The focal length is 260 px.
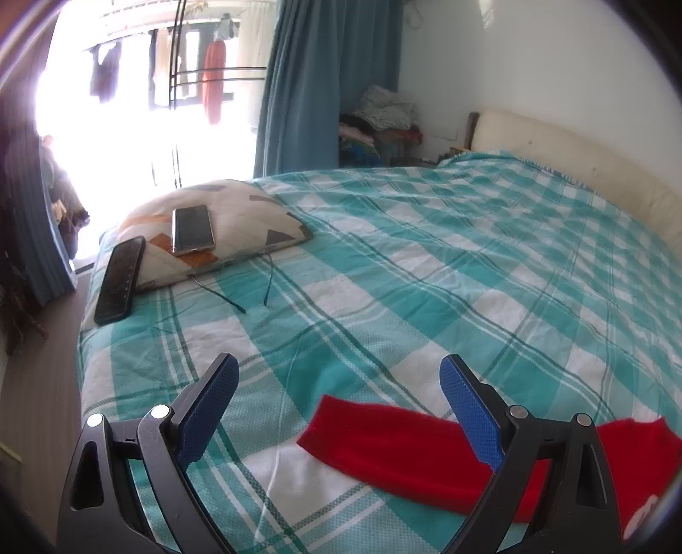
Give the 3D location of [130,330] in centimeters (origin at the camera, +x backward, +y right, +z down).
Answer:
(-24.7, -25.5, 5.8)

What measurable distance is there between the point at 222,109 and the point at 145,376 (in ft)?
6.83

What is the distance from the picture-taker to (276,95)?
131.0 cm

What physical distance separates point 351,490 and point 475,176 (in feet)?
4.52

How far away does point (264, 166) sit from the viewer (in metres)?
1.56

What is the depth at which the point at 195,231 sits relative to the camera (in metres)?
0.41

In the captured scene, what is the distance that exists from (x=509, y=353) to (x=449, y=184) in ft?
3.17

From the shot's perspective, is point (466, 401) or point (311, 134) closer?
point (466, 401)

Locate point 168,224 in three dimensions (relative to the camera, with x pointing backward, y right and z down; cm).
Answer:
(-41.2, -31.7, -11.0)

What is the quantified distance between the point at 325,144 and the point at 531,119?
53.25 inches

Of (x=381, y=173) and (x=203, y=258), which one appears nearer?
(x=203, y=258)

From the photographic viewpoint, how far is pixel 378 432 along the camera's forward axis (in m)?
0.20

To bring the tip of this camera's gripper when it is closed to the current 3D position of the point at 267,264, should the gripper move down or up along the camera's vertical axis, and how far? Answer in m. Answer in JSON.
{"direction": "up", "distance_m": 0.066}

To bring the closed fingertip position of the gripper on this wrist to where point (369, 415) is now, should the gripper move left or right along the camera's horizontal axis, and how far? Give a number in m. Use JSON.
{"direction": "right", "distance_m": 0.029}

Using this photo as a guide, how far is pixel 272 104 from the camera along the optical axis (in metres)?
1.34

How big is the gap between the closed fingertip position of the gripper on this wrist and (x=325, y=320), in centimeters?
18.5

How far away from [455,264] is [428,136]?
5.968 ft

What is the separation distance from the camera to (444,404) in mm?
227

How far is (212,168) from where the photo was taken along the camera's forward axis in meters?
1.73

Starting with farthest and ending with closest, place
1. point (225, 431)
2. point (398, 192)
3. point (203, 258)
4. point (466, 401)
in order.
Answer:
point (398, 192)
point (203, 258)
point (225, 431)
point (466, 401)

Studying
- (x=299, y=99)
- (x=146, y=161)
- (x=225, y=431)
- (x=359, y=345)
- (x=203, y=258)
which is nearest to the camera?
(x=225, y=431)

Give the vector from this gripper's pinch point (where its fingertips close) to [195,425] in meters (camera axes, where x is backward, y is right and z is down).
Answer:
(0.062, -0.046, 0.012)

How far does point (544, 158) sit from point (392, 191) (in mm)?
1055

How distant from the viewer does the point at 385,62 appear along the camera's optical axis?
1640 millimetres

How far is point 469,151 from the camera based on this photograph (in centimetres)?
132.1

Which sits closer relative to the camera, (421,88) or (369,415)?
(369,415)

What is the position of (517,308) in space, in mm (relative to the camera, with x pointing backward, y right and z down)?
(-331, 272, 38)
